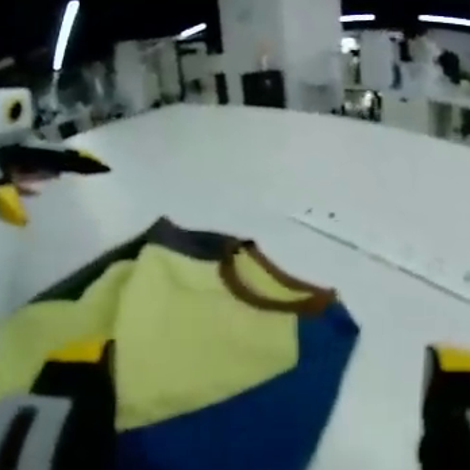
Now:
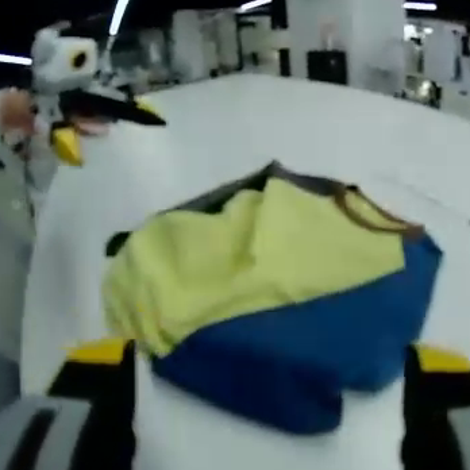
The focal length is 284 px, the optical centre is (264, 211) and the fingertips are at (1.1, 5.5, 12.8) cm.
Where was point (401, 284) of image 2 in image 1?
[295, 385]
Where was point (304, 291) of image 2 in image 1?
[165, 408]
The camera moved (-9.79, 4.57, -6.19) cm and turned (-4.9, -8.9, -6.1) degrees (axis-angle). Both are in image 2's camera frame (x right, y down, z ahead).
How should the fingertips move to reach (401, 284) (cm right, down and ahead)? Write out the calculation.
Match in image 1: (295, 385)
Lens distortion: too large to triangulate
Estimated depth ≈ 24.5 cm
Right of the camera ≈ 13.2 cm
Down from the camera ≈ 7.0 cm
From the fingertips = (right, down, depth) - fingertips = (13.2, 7.0, 24.5) - (1.1, 5.5, 12.8) = (12.1, 1.5, 11.7) cm
Between the fingers? no
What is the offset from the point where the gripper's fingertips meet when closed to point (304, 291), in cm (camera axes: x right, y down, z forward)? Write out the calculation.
Match in image 1: (165, 408)
Lens distortion: too large to triangulate
Estimated depth ≈ 25.0 cm
Right of the camera ≈ 3.6 cm
Down from the camera ≈ 7.3 cm
From the fingertips = (right, down, depth) - fingertips = (3.6, 7.3, 25.0) - (1.1, 5.5, 12.8) = (2.5, 1.8, 12.2) cm
Between the fingers? no
